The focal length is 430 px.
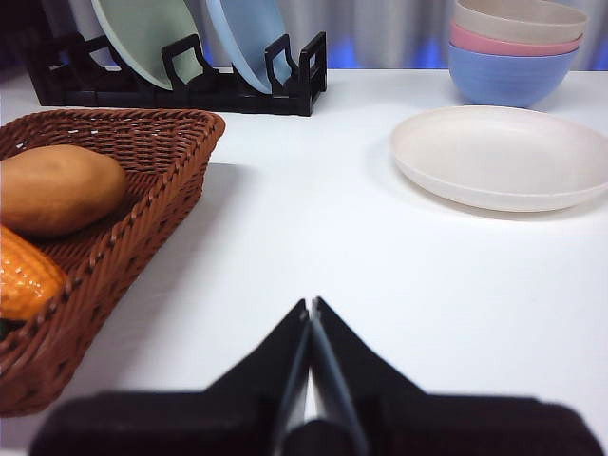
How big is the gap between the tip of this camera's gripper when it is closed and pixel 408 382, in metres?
0.054

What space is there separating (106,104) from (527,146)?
0.553 meters

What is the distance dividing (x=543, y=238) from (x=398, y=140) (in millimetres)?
175

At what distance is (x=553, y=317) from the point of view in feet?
0.848

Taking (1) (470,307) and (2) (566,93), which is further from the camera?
(2) (566,93)

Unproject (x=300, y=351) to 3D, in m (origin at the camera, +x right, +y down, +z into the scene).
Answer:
(-0.003, 0.029, 0.098)

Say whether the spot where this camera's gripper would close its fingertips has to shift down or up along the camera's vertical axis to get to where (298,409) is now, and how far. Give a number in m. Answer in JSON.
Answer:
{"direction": "down", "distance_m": 0.018}

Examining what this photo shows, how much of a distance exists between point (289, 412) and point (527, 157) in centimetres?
41.9

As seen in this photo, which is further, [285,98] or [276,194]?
[285,98]

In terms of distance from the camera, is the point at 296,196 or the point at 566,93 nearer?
the point at 296,196

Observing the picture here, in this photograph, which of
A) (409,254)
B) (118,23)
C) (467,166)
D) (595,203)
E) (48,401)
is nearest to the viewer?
(48,401)

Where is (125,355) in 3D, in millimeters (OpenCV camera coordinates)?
(-105, 73, 245)

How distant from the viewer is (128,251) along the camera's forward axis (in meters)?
0.238

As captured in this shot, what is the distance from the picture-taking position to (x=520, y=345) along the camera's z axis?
24.3 centimetres

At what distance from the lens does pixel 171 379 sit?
0.231 meters

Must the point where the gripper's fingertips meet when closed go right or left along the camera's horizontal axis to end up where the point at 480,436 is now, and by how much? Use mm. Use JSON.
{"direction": "right", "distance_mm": 21}

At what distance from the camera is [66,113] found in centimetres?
39.7

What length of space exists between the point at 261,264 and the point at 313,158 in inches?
7.31

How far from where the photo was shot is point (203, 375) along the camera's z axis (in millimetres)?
232

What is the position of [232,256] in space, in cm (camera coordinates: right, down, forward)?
(-5.9, 2.3, 31.8)

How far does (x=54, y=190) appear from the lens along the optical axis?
0.285m

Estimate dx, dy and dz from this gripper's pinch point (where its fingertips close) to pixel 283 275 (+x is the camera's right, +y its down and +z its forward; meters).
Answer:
(-0.020, 0.008, 0.166)

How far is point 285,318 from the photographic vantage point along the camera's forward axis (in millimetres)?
112

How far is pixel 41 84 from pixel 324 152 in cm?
44.8

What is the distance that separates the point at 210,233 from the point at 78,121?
17.8cm

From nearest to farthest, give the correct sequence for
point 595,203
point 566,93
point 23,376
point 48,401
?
point 23,376, point 48,401, point 595,203, point 566,93

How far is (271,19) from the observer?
635 mm
